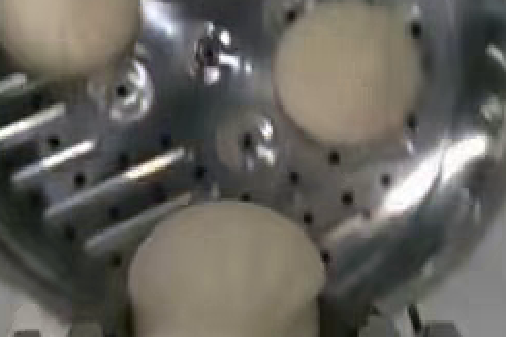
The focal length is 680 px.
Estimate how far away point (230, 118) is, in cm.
36.4
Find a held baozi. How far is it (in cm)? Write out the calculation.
Pixel: (226, 278)
Edge pixels: (129, 287), (321, 287)
Apparent span = 321 - 129 = 192 px
Actual span ≈ 6.6 cm
Depth = focal length · actual span / apparent span = 680 · 6.6 / 192 = 23.4 cm
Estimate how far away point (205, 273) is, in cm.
22.9
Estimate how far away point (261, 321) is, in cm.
22.7
